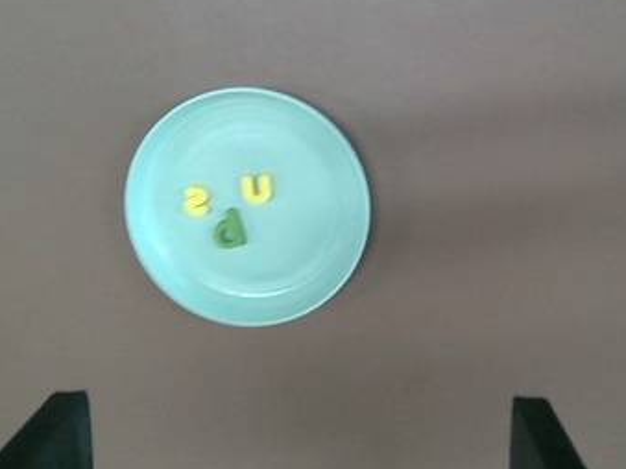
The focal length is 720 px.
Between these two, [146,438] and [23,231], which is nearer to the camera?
[23,231]

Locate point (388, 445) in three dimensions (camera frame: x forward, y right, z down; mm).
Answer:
(653, 68, 186)

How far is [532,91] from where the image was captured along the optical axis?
550 millimetres

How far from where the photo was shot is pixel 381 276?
2.001ft

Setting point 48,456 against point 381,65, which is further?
point 381,65

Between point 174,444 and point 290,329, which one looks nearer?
point 290,329

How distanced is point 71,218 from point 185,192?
0.356 ft

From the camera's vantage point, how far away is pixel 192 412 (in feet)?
2.197

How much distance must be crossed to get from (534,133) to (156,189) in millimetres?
314

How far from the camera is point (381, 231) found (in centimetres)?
59.9

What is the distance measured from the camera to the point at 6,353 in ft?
2.220

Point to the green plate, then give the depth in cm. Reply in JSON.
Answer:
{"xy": [296, 263], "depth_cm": 60.9}

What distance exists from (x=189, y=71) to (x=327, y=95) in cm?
11.5

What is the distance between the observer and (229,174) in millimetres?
595

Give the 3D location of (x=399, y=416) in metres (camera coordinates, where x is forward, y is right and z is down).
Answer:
(0.644, 0.077, 0.158)

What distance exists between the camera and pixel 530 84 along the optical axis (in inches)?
21.60

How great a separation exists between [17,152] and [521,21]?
434 millimetres

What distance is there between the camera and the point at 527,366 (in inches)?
24.24

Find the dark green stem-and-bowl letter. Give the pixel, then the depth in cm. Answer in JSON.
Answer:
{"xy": [233, 231], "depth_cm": 60.7}
